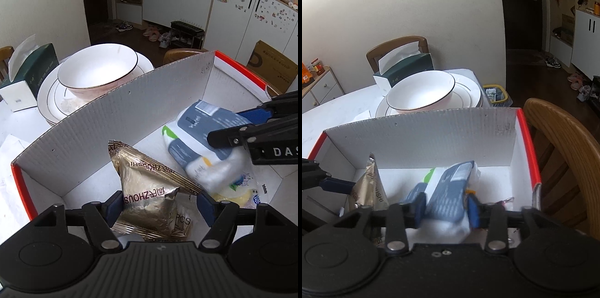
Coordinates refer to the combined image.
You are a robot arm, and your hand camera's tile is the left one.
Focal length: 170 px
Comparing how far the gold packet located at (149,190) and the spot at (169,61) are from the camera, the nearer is the gold packet located at (149,190).
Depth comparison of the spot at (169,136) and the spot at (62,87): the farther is the spot at (62,87).
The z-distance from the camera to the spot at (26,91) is 255 mm.
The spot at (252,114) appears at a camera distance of 163 mm.
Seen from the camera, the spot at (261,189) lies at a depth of 173 mm.
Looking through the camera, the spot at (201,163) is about 165 mm away.
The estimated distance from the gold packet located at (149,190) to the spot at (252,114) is 137 mm.
